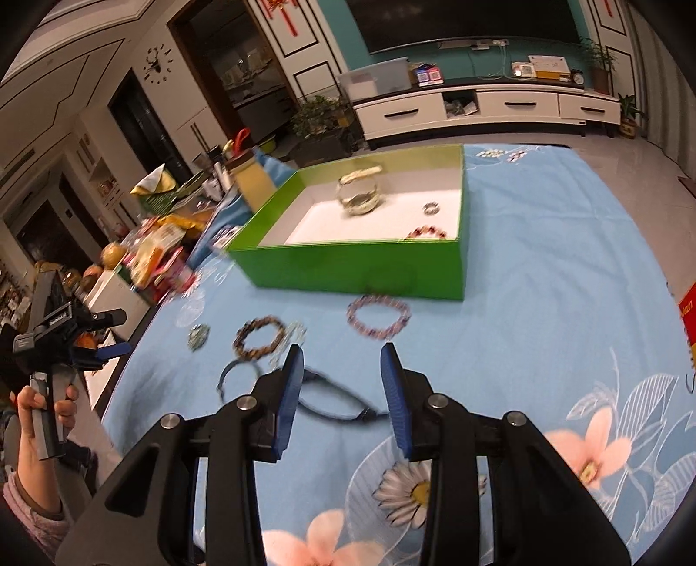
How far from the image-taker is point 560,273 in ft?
0.66

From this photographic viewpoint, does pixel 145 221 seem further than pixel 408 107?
No

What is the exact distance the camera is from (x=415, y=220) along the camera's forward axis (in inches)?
13.12

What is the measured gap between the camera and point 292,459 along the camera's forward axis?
184 millimetres

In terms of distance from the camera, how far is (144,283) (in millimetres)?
431

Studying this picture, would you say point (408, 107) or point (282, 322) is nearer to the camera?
point (282, 322)

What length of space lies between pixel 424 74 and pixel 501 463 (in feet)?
6.36

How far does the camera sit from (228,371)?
0.27m

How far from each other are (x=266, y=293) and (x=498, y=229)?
302 millimetres

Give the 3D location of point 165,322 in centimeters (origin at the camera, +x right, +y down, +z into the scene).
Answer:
(-32.2, 7.1, 40.2)

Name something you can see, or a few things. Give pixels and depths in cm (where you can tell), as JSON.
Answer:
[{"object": "red bead bracelet", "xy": [425, 232]}, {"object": "red bag", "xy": [687, 314]}, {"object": "purple bead bracelet", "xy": [379, 316]}, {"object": "green box", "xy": [357, 270], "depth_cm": 25.1}, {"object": "yellow bottle", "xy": [252, 181], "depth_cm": 48.5}, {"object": "brown bead bracelet", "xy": [259, 335]}]

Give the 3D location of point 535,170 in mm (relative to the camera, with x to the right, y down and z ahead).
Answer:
(310, -183, 322)

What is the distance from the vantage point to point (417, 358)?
8.33 inches

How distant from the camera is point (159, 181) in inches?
23.41

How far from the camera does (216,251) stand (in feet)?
1.54

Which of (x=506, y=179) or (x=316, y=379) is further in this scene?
(x=506, y=179)

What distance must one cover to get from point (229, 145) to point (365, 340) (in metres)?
0.46

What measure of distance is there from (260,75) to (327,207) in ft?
13.57
